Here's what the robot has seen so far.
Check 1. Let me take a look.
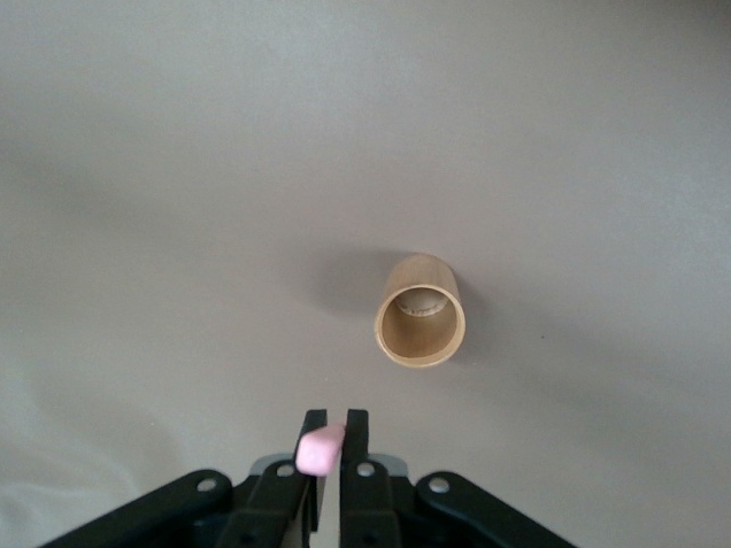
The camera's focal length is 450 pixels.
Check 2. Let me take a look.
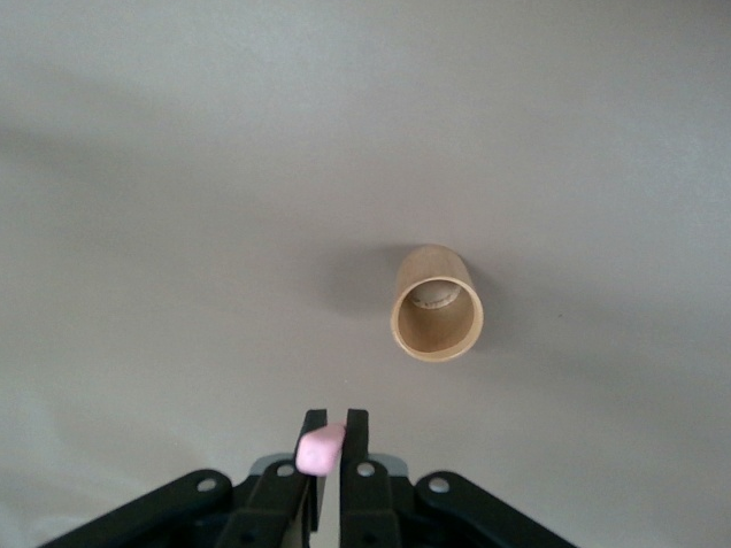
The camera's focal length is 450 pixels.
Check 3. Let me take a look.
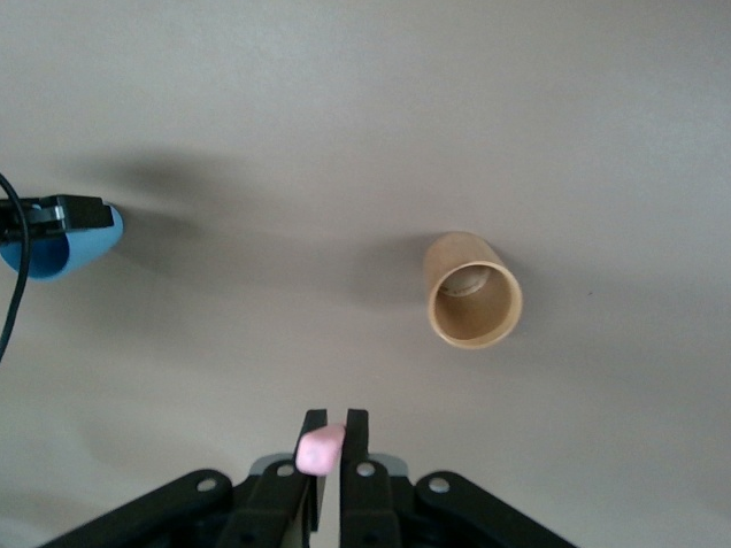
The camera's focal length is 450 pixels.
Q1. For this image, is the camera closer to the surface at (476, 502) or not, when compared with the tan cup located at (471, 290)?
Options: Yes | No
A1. Yes

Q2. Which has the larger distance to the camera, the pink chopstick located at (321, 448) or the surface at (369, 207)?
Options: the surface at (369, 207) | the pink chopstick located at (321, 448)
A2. the surface at (369, 207)

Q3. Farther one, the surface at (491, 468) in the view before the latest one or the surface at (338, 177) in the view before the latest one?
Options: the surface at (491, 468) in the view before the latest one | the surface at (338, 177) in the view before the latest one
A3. the surface at (491, 468) in the view before the latest one

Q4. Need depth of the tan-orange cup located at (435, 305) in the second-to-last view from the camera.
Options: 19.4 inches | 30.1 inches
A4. 19.4 inches

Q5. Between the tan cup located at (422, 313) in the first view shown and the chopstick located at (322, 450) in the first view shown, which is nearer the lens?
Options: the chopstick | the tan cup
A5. the chopstick

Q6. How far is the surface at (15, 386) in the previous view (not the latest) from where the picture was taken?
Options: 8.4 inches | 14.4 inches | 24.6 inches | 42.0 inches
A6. 24.6 inches

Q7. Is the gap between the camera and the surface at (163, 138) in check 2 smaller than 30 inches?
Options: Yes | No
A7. Yes

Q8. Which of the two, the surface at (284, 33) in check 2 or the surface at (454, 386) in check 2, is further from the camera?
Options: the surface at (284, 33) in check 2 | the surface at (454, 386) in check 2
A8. the surface at (454, 386) in check 2

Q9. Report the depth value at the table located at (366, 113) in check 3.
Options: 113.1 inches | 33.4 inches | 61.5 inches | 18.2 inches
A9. 18.2 inches

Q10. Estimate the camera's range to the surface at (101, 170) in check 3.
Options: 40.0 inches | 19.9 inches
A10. 19.9 inches

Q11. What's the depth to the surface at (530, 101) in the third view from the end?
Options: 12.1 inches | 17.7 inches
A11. 17.7 inches

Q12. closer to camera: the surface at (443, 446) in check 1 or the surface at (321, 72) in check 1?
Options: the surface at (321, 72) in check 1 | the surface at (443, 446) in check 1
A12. the surface at (321, 72) in check 1

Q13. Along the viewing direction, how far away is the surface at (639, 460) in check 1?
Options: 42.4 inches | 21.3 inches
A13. 21.3 inches

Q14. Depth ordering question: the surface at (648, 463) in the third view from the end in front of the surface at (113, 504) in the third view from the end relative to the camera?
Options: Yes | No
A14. Yes

